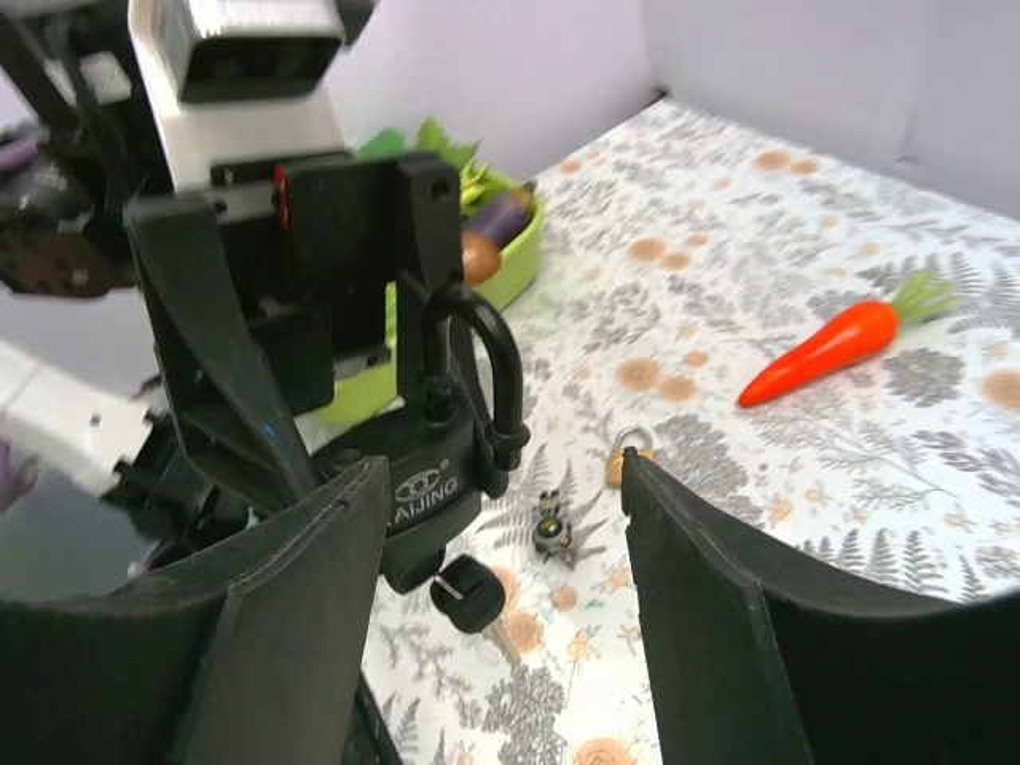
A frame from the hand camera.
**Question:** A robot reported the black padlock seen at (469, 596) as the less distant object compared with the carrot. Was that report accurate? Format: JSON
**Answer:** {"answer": "yes"}

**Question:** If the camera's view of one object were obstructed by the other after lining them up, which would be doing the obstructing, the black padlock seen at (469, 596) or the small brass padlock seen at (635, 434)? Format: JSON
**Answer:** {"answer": "the black padlock"}

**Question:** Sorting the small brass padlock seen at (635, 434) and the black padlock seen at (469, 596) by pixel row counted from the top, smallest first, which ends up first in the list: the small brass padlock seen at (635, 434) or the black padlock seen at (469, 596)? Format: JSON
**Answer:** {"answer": "the small brass padlock"}

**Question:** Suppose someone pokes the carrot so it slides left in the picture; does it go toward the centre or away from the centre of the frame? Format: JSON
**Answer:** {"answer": "toward the centre"}

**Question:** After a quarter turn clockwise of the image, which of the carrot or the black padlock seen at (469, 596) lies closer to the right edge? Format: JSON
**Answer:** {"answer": "the carrot"}

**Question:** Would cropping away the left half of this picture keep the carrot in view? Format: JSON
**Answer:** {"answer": "yes"}

